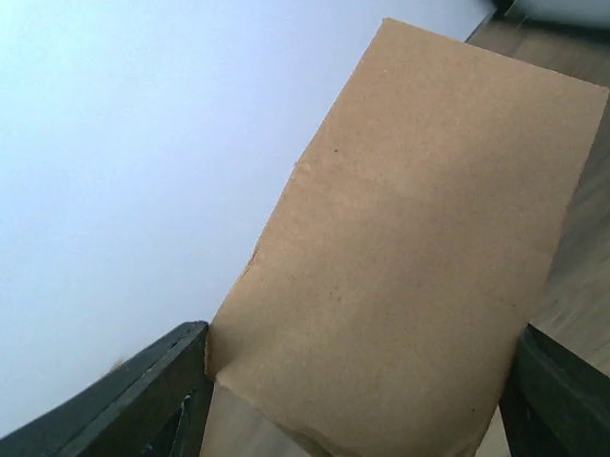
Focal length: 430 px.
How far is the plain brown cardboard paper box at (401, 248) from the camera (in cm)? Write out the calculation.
Physical span ≈ 5.9 cm
Opposite edges: (280, 200), (534, 301)
Span in the image = √((534 − 280)² + (301 − 200)²) = 273 px
Depth = focal length × physical span / span in the image = 430 × 5.9 / 273 = 9.3 cm
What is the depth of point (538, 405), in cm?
7.3
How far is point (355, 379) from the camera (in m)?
0.085
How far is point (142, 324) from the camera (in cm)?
62.9
